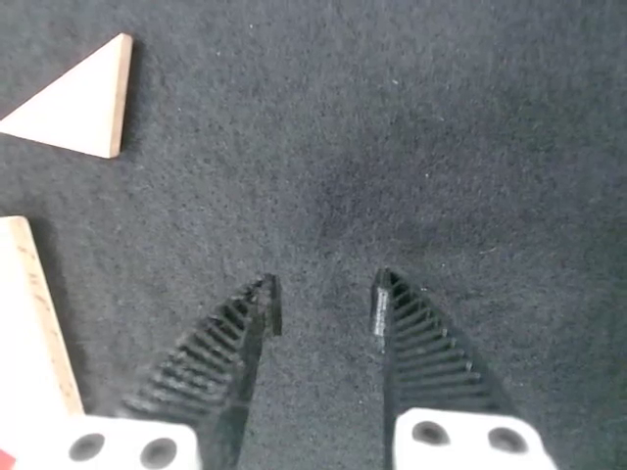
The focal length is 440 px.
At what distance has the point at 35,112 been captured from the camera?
0.435 feet

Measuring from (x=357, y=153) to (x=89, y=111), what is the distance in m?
0.08

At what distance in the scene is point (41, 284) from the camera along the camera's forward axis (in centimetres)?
14.7

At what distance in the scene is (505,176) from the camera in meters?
0.13

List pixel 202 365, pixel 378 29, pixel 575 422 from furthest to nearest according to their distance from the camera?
pixel 575 422
pixel 378 29
pixel 202 365

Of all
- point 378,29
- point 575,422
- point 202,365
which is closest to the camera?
point 202,365

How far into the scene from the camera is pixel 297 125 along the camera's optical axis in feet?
0.44

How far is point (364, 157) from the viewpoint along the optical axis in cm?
13.3

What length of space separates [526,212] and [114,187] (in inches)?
5.00

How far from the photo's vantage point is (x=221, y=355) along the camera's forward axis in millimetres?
96

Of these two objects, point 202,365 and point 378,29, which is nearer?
point 202,365

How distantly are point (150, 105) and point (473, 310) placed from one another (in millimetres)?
119

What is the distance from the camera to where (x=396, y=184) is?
0.13 meters

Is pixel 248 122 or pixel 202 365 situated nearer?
pixel 202 365

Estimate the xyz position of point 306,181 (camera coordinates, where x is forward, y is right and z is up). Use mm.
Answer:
(136, 0, 14)

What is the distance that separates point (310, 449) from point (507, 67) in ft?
0.46

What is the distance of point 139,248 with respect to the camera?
14.5 cm

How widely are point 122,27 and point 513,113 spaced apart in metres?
0.12

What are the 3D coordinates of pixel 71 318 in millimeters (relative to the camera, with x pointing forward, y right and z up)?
(153, -81, -31)

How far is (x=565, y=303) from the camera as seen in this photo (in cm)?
13.9

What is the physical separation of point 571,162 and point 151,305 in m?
0.14

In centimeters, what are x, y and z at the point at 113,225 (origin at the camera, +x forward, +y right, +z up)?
(14.4, -6.3, 0.1)
